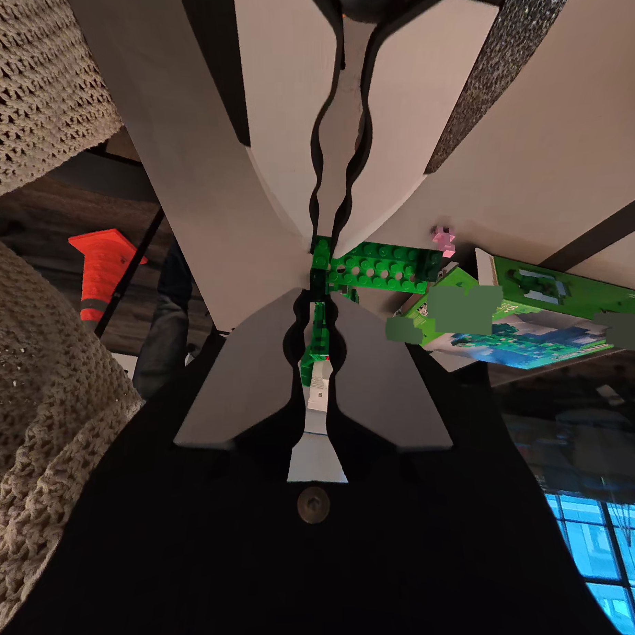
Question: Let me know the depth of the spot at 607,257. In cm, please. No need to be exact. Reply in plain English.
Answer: Maybe 39 cm.

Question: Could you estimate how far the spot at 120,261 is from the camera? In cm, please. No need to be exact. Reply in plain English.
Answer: The depth is 166 cm.

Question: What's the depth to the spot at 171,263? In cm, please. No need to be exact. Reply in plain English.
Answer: It's roughly 139 cm from the lens.

